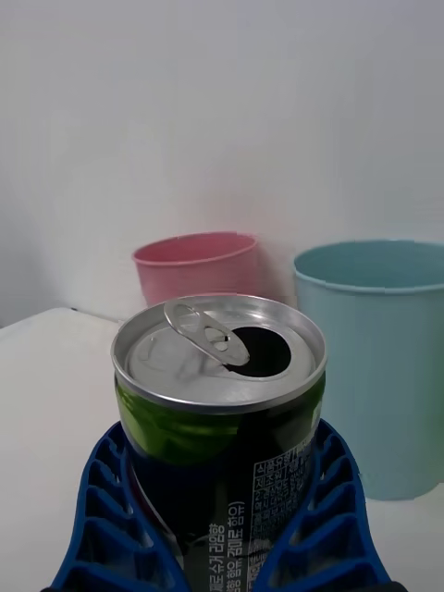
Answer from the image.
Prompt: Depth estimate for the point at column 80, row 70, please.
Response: 24.2 in

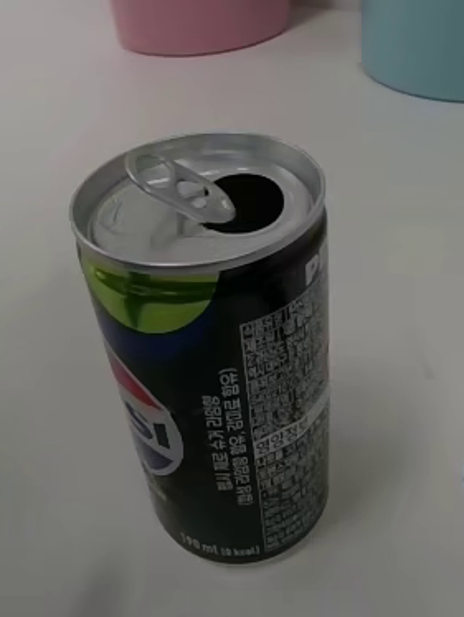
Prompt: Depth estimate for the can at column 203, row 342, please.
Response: 4.9 in

